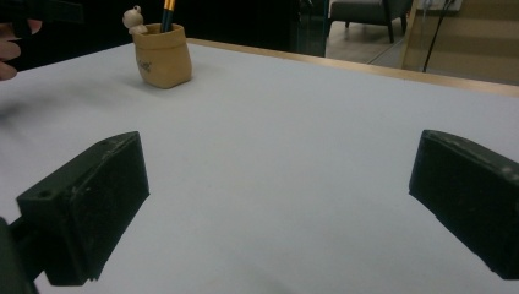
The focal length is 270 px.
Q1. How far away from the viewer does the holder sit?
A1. Around 366 mm.

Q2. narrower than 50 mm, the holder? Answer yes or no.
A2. No.

